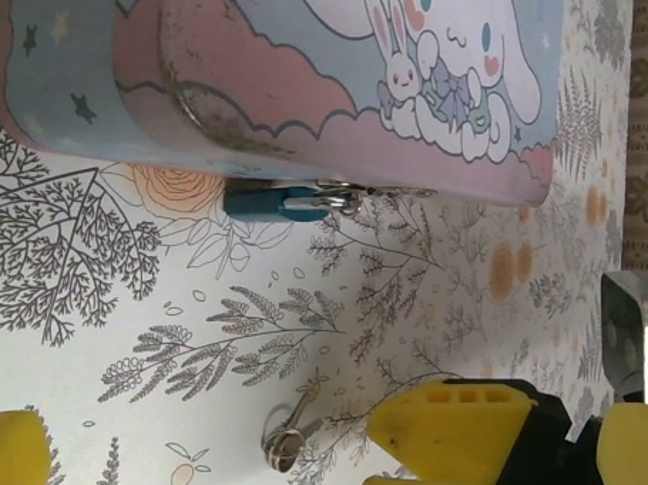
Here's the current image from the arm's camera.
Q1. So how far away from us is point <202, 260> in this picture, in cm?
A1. 17.9

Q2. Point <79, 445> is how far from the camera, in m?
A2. 0.150

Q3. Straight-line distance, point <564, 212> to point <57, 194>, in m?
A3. 0.423

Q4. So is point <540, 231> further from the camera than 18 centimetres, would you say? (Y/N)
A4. Y

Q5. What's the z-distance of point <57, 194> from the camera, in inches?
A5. 5.6

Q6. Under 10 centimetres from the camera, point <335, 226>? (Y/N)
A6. N

